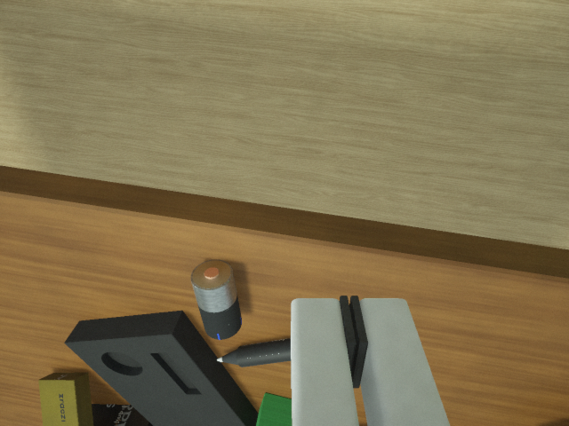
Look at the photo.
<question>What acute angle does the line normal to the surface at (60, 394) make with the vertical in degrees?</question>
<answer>38°</answer>
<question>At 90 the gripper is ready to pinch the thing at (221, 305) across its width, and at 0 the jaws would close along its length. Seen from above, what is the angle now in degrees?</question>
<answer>87°</answer>
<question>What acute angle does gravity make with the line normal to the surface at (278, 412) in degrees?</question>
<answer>90°</answer>
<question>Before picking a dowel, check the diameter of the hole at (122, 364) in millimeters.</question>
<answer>34 millimeters</answer>
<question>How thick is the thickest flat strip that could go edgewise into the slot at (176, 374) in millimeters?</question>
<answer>15 millimeters</answer>
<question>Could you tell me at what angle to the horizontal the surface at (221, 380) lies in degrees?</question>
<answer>90°</answer>
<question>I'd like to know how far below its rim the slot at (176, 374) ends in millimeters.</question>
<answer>5 millimeters</answer>
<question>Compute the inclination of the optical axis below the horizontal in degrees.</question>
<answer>51°</answer>
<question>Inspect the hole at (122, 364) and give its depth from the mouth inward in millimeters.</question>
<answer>8 millimeters</answer>
